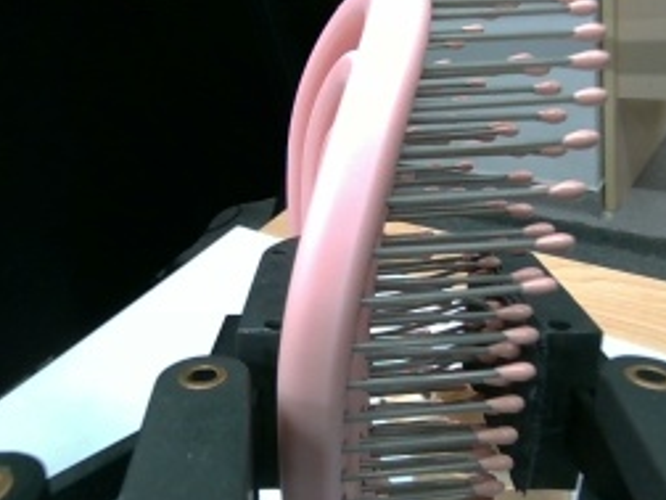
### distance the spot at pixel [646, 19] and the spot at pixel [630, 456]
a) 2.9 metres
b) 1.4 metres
b)

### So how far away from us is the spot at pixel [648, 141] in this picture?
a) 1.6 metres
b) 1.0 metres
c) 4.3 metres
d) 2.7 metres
a)

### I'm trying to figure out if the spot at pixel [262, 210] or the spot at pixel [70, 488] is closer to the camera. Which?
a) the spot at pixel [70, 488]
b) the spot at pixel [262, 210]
a)

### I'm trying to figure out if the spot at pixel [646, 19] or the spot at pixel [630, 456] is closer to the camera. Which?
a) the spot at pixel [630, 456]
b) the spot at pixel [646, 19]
a)

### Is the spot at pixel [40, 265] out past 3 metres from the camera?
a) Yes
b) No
b)

